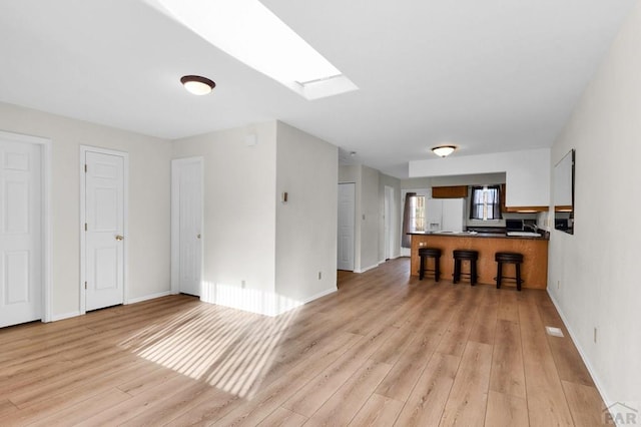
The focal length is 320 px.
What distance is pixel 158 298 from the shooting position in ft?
16.1

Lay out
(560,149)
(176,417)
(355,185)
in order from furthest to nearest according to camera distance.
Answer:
1. (355,185)
2. (560,149)
3. (176,417)

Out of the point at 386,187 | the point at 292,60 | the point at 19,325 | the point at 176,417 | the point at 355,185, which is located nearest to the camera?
the point at 176,417

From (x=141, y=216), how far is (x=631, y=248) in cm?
536

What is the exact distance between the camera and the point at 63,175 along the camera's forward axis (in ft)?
12.9

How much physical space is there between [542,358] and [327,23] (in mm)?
3326

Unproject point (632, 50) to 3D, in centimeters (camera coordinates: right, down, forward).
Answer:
(182, -95, 185)

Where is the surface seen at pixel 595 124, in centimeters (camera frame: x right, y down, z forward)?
(230, -74, 265)

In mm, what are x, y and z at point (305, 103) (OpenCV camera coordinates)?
(-158, -1189, 3439)

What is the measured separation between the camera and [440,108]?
3527 millimetres

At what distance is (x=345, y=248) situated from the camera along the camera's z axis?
732 centimetres

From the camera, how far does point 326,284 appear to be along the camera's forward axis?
5.18 meters

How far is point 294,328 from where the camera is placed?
143 inches

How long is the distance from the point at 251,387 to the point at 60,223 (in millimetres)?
3278

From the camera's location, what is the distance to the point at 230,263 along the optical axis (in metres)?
4.43

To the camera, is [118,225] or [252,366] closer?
[252,366]

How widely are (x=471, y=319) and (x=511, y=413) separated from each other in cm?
198

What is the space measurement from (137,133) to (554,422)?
5.57 m

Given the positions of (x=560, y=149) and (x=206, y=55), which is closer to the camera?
(x=206, y=55)

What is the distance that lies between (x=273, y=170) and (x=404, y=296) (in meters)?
2.88

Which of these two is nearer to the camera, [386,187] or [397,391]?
[397,391]

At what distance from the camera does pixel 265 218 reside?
4.11 m

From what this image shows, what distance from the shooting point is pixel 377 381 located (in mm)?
2492
